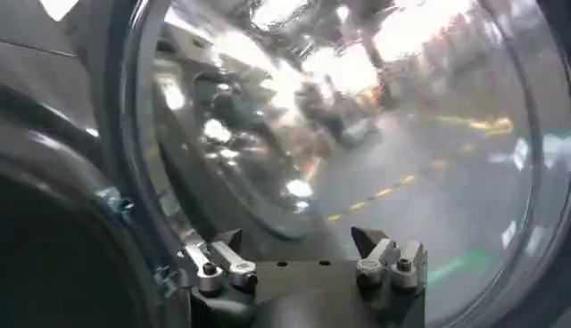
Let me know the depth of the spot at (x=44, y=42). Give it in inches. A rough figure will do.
18 in

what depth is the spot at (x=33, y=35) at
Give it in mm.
439 mm

